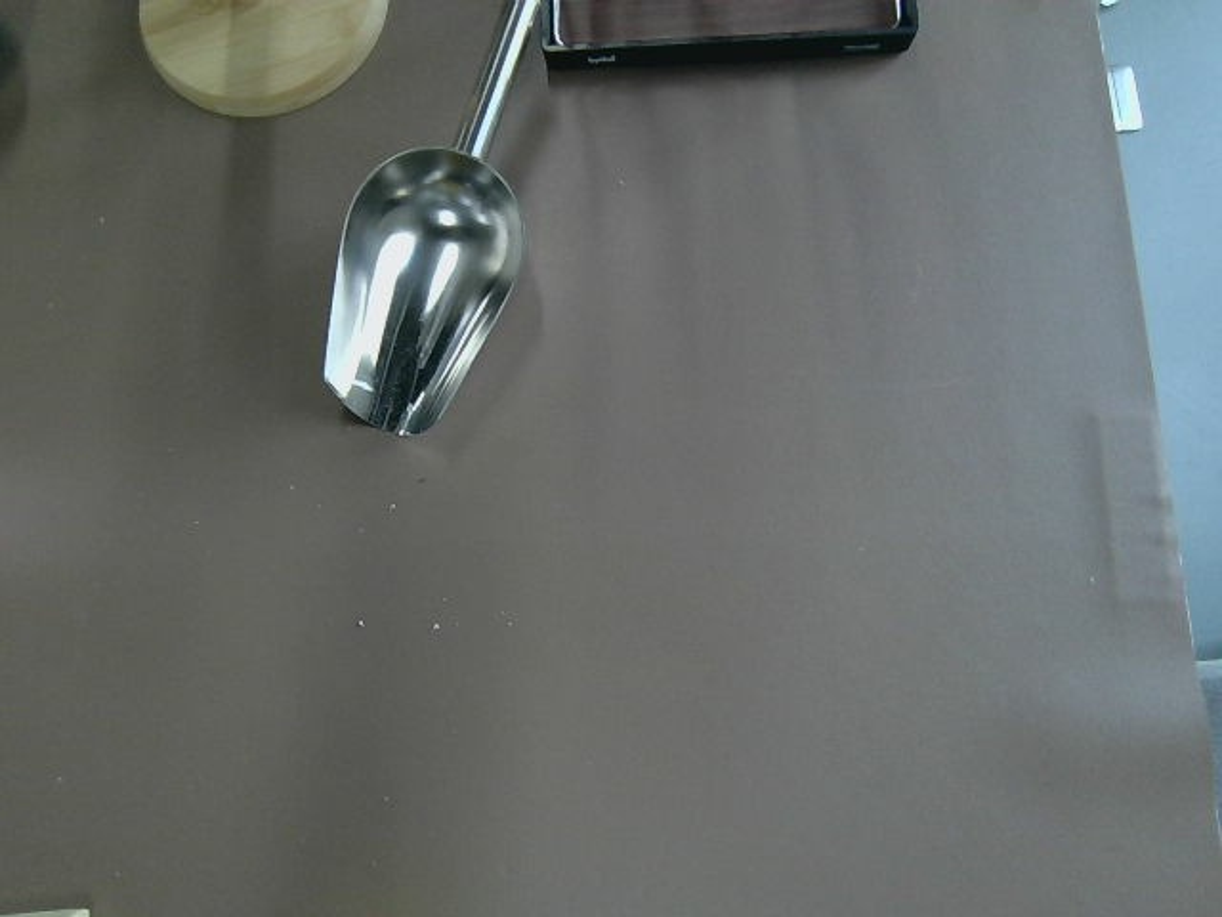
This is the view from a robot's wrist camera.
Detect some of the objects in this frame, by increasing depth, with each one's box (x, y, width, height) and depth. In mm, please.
metal scoop: [325, 0, 215, 436]; 463 mm
round wooden board: [139, 0, 249, 117]; 513 mm

